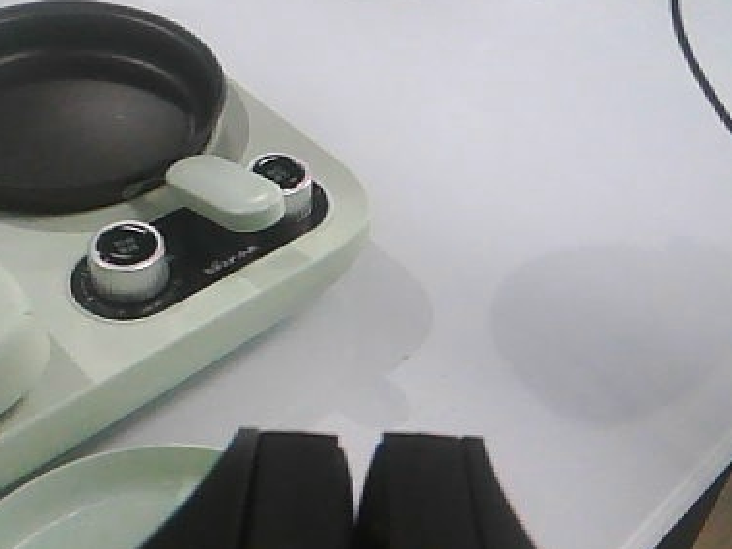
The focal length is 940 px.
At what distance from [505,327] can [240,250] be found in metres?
0.152

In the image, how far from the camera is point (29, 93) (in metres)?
0.523

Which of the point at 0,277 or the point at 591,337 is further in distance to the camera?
the point at 591,337

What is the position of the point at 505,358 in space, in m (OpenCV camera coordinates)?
(0.072, 0.044, 0.490)

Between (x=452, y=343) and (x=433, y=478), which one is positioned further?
(x=452, y=343)

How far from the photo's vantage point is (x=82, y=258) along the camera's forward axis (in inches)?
16.93

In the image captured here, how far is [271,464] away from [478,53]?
0.625m

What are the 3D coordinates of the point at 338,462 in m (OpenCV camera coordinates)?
(-0.003, 0.022, 0.108)

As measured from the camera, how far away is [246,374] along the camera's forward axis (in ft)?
1.532

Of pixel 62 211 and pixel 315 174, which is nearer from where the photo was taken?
pixel 62 211

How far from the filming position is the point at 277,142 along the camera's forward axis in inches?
19.89

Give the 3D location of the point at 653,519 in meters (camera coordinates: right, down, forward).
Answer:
(0.131, 0.111, 0.432)

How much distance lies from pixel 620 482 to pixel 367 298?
160 mm

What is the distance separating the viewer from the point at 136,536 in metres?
0.393

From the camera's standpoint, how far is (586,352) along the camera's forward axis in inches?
19.63

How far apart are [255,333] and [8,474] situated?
126mm

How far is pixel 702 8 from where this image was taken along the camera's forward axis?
0.776 m

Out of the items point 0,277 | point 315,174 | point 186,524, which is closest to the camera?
point 186,524

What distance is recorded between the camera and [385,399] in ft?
1.526

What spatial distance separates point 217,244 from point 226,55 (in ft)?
0.867

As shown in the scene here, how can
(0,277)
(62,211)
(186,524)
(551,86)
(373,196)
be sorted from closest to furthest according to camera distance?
1. (186,524)
2. (0,277)
3. (62,211)
4. (373,196)
5. (551,86)

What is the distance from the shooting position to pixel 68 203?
44.4 centimetres

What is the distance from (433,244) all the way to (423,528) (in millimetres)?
454
